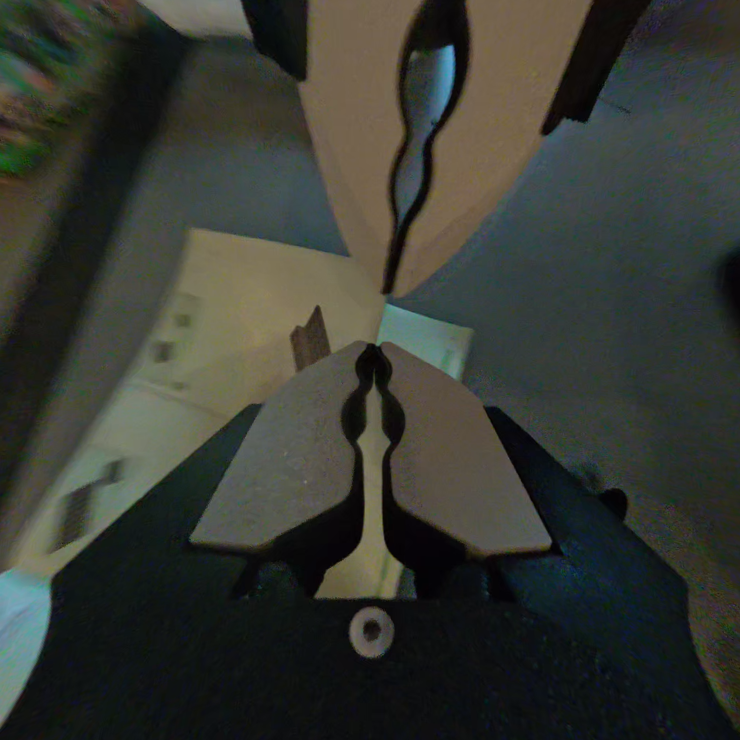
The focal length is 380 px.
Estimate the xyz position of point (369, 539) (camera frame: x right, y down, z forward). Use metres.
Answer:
(0.000, 0.085, 0.189)

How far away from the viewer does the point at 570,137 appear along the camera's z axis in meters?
0.291

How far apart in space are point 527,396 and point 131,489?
0.221 meters

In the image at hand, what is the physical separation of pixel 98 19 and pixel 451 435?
0.406 meters

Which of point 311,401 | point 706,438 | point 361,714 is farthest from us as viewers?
point 706,438

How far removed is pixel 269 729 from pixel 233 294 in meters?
0.227

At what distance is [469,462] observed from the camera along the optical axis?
79 mm

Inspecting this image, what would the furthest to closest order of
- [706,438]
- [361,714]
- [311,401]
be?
1. [706,438]
2. [311,401]
3. [361,714]

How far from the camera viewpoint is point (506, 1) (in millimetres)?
79

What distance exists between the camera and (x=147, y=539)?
0.211 ft

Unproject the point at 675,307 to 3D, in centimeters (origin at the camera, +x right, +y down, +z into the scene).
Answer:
(19.8, -4.1, 24.0)

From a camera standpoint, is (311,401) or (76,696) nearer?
(76,696)

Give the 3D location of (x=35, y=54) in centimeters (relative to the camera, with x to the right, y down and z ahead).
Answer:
(-22.2, -21.0, 25.7)

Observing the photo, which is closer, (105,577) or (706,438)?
(105,577)

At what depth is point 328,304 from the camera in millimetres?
236

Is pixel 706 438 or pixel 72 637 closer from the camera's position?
pixel 72 637

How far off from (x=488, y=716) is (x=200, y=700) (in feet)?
0.107

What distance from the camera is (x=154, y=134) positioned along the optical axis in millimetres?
287

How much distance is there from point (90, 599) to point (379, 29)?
0.119m

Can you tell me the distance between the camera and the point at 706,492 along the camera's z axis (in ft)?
0.655

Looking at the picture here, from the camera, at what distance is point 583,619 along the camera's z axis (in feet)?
0.175

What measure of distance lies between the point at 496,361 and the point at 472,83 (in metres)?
0.162

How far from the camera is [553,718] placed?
0.042 metres
